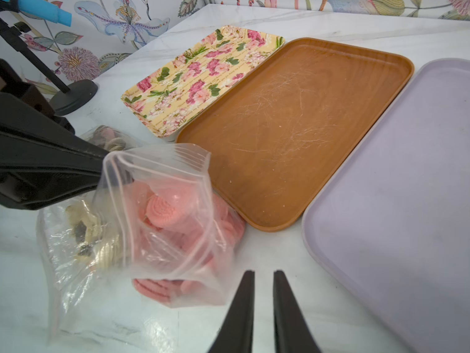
What distance along the pointing axis separates the jaws from the floral tray at (198,79)? No need to be exact. Write numbers in words.
Answer: Thirty-eight centimetres
Would you say the lilac tray at (455,181) is less than 10 centimetres from the gripper's fingertips?
Answer: No
From the wrist camera view, how far is the brown tray at (294,127) from the fingertips? No need to be exact. Write numbers in words.
Answer: Twenty-two centimetres
Am I supposed to move up or down in my camera frame to point at the floral tray at (198,79)?
Answer: Up
